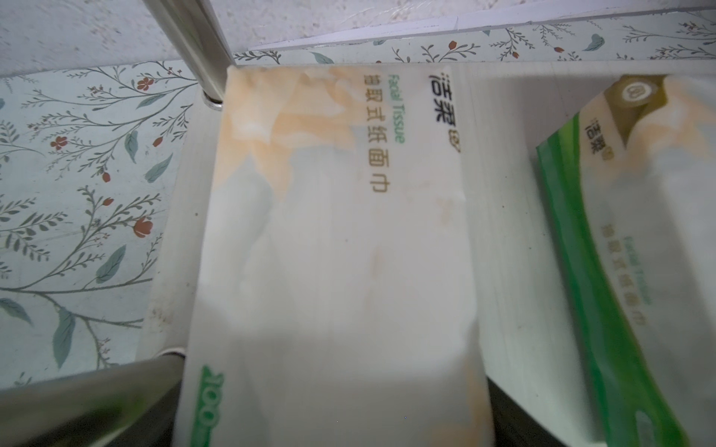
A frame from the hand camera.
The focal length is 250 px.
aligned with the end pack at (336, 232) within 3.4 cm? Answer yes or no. no
